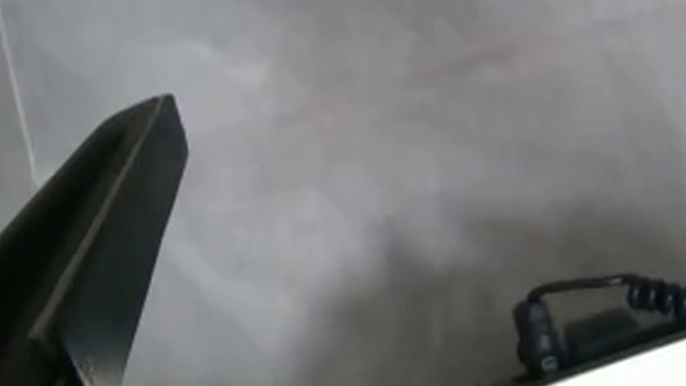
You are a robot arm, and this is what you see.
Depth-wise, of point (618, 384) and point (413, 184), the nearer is point (618, 384).
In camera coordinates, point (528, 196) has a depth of 29.1 inches.
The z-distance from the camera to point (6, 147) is 29.4 inches.
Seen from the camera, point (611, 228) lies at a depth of 28.7 inches.
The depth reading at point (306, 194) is 30.3 inches.
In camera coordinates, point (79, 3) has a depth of 31.3 inches.
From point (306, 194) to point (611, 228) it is 11.5 inches.
